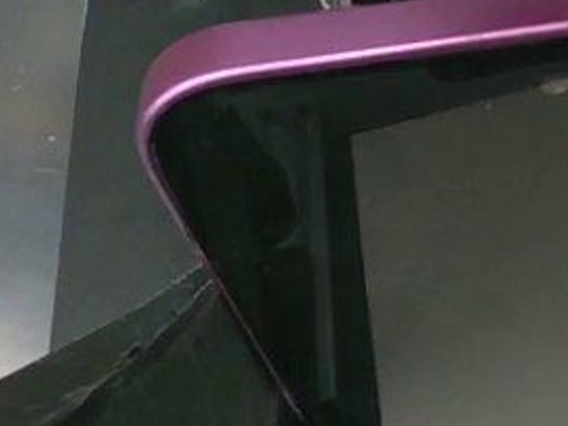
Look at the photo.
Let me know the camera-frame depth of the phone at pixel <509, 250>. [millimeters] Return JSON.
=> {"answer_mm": 107}
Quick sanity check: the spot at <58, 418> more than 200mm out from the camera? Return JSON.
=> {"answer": false}
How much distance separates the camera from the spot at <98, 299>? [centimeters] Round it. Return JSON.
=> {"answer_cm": 42}
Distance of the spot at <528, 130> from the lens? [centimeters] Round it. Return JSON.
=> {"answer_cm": 9}
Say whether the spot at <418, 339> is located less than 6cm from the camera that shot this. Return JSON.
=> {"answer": false}
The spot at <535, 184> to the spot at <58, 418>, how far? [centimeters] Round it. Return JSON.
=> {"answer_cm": 5}
